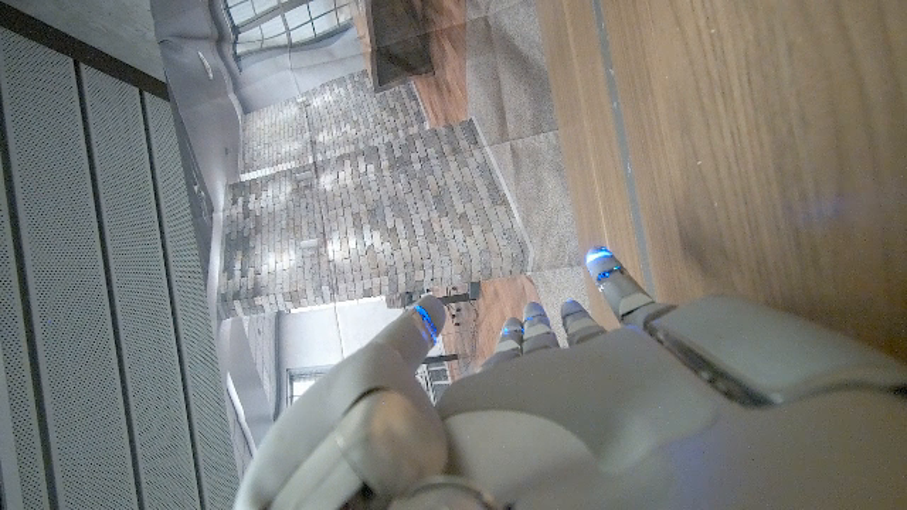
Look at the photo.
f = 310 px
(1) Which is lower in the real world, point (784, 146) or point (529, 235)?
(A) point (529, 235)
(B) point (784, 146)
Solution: B
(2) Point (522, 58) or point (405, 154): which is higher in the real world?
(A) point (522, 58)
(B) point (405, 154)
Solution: B
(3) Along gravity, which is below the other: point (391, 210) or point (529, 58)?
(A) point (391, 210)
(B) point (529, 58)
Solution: B
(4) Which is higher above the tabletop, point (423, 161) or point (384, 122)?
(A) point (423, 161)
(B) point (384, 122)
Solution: B
